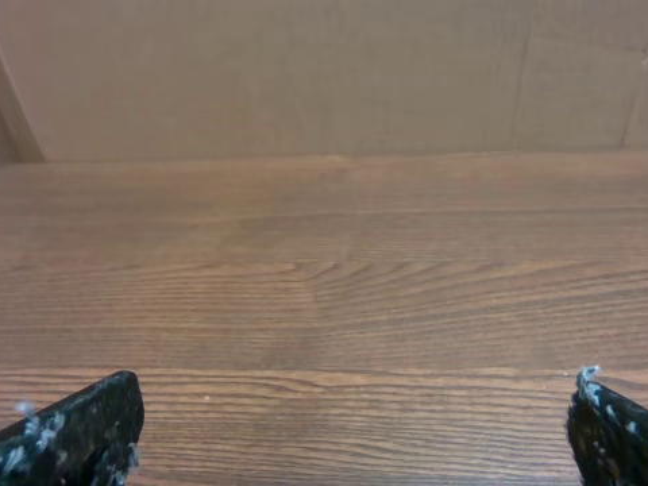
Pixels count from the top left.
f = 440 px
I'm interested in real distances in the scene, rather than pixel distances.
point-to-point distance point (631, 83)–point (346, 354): 50.7cm
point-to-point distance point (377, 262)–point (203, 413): 19.1cm
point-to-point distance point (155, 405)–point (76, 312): 14.0cm
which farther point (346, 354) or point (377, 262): Point (377, 262)
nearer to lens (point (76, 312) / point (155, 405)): Point (155, 405)
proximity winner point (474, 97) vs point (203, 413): Point (203, 413)
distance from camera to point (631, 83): 51.5cm
